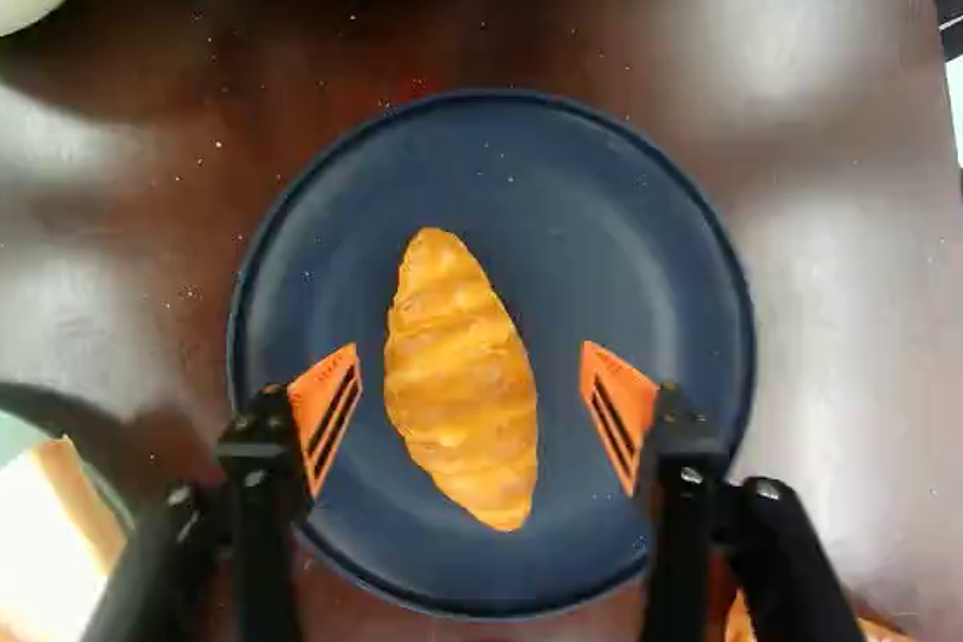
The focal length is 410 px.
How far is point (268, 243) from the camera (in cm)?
19.9
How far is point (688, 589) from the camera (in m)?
0.089
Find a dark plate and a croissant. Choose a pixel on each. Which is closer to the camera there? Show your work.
Dark plate: at (597, 244), depth ~ 21.3 cm
Croissant: at (459, 376), depth ~ 17.0 cm
Compare the depths: 17.0 < 21.3
Closer: croissant
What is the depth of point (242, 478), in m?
0.113
